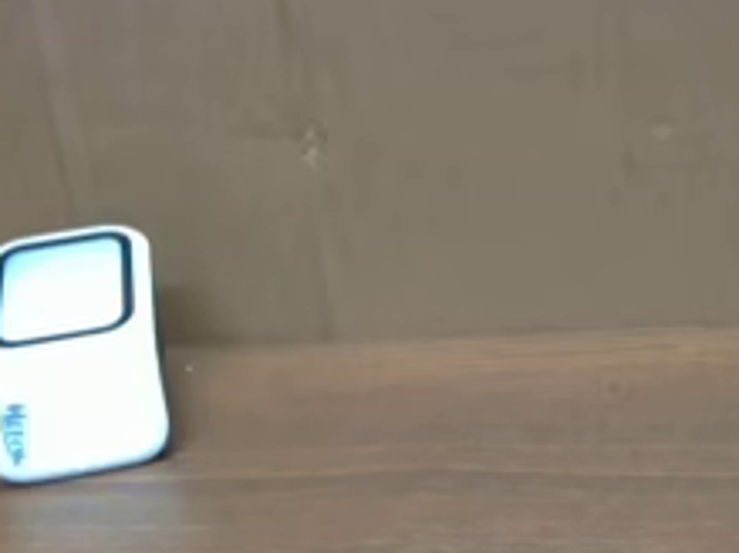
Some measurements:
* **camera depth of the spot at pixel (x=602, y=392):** 553 mm
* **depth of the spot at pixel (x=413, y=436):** 532 mm
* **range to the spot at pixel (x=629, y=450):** 495 mm
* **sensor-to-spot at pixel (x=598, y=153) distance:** 592 mm
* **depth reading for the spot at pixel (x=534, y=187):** 606 mm
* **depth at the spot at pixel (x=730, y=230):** 592 mm
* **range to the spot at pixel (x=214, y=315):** 677 mm
